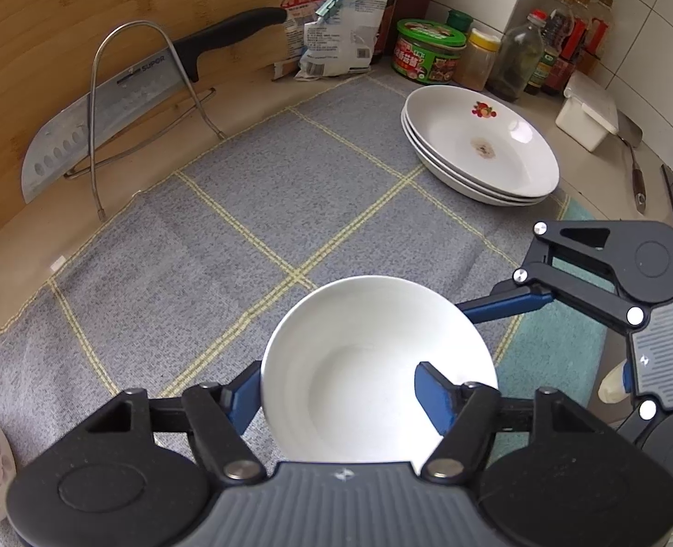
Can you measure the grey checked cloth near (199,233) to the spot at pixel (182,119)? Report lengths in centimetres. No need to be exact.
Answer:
I get 17 centimetres.
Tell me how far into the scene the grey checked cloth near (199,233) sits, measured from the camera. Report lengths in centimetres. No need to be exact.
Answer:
I'd estimate 26 centimetres.
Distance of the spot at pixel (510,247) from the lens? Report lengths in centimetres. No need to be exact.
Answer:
The depth is 30 centimetres.
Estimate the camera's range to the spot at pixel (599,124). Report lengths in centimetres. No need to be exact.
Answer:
Around 40 centimetres.
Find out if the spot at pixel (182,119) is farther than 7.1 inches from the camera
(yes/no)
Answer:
yes
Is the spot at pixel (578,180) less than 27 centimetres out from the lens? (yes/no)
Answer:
no
